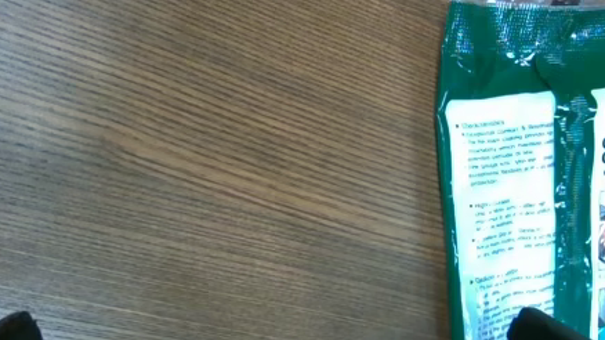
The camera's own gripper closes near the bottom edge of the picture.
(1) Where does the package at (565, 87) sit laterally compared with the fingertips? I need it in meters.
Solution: Should be 0.132 m right.
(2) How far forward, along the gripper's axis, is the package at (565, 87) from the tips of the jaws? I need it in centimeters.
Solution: Roughly 13.0 cm.
